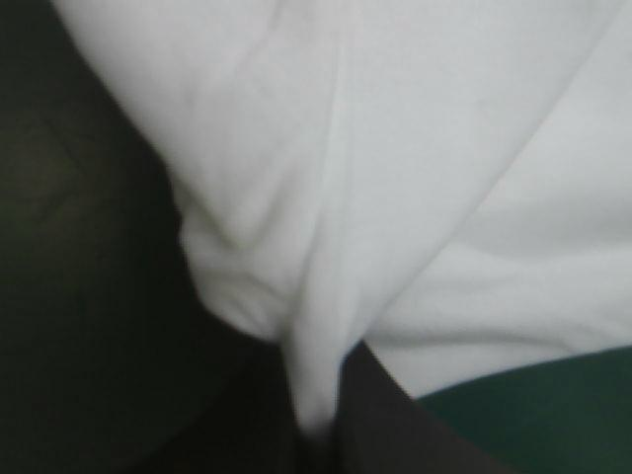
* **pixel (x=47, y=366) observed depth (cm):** 14.0
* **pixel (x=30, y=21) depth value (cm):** 11.5
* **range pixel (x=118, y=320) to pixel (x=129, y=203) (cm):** 3.4
